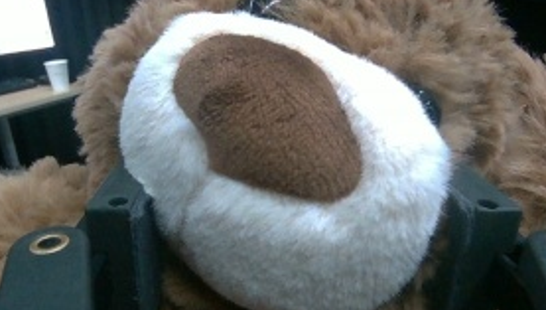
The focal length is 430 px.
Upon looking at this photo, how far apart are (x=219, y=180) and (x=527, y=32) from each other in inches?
47.53

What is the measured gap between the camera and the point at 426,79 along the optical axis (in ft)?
0.31

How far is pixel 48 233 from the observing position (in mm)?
72

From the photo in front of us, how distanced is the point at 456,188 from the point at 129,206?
0.06 meters

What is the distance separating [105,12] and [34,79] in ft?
2.54

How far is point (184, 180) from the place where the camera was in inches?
3.14

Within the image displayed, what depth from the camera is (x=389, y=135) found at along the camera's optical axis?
0.08 metres

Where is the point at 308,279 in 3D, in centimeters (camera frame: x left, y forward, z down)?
(-0.6, 7.7, 2.2)

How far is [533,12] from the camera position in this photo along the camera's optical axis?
1047 mm

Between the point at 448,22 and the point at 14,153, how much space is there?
1.92 meters

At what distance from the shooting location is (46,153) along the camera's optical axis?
2.12 metres

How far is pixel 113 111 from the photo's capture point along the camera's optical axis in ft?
0.33

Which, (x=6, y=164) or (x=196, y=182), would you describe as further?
(x=6, y=164)

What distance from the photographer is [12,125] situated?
1.95 meters

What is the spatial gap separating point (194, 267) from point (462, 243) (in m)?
0.05

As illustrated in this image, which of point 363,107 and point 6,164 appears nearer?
point 363,107

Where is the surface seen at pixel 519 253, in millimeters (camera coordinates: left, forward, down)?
(-45, 82, 18)

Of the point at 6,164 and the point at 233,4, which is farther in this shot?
the point at 6,164

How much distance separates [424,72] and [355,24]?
1.8 cm

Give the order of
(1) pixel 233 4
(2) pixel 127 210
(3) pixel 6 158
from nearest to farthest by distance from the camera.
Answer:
1. (2) pixel 127 210
2. (1) pixel 233 4
3. (3) pixel 6 158

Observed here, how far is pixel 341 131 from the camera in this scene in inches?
3.06

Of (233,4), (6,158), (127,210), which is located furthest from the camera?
(6,158)

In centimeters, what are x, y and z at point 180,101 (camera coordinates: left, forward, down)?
(1.8, 8.0, -1.0)
